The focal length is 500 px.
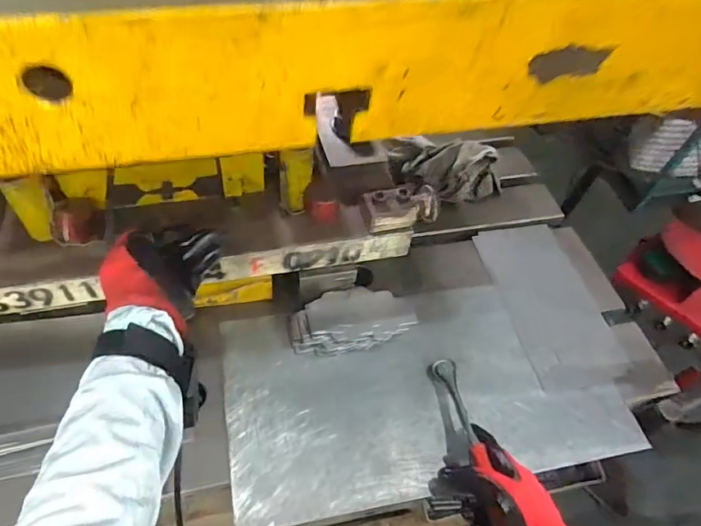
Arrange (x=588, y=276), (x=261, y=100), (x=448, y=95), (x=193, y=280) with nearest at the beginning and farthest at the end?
(x=261, y=100) < (x=448, y=95) < (x=193, y=280) < (x=588, y=276)

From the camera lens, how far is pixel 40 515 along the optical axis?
10.75 inches

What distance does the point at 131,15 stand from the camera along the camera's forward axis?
0.223 m

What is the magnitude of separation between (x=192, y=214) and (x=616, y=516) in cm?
162.8

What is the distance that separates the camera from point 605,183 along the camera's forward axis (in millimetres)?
2565

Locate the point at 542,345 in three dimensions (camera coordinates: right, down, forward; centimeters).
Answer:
(26.4, 11.5, 70.6)

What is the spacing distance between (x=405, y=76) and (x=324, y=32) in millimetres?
58

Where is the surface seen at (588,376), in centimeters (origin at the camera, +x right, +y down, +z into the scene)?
(31.2, 14.9, 67.6)

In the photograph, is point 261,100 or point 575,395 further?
point 575,395

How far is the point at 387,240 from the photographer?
2.068 feet

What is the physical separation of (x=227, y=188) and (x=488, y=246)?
0.416 meters

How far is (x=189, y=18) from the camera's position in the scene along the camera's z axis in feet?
0.757

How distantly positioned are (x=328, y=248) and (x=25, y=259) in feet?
1.160

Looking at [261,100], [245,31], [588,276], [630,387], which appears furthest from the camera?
[588,276]

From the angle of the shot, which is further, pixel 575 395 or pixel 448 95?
pixel 575 395

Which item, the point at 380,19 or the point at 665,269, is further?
the point at 665,269

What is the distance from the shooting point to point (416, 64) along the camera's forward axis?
0.283 m

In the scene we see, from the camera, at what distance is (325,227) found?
610mm

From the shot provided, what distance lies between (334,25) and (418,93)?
0.071 metres

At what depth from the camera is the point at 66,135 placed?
0.262 meters

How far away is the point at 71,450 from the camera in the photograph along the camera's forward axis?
0.304 meters

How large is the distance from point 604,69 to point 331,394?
0.462 m

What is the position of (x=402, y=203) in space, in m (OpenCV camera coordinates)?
(0.061, -0.072, 0.603)
